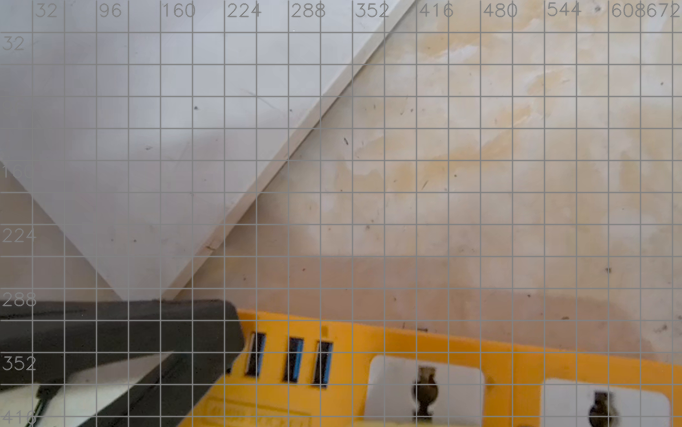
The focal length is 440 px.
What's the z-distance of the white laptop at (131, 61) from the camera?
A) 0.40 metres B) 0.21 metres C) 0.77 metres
B)
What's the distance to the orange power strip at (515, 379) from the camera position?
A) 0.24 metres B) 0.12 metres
B)
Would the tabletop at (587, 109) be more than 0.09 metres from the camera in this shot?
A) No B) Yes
B)
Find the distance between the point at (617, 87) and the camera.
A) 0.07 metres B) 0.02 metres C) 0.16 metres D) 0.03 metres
C)
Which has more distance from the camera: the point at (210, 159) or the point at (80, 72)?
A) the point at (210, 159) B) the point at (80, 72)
B)
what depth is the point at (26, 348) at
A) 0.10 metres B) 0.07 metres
A)
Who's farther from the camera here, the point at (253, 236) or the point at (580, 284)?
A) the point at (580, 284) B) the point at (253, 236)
B)
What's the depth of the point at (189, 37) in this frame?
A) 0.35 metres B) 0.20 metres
B)
